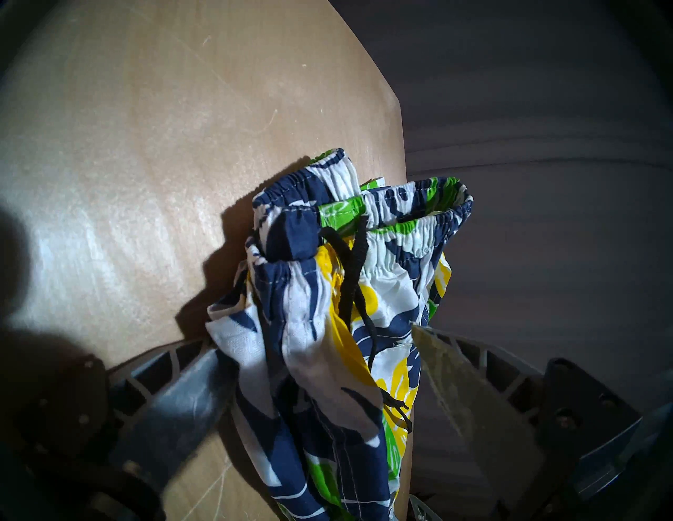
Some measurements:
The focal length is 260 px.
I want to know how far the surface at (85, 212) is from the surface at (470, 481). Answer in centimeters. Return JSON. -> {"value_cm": 165}
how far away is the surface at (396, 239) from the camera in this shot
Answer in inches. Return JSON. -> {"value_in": 5}
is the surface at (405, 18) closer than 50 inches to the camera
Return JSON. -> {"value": true}
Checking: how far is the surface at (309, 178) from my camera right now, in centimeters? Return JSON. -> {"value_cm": 12}
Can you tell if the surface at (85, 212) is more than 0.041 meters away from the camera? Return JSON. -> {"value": true}
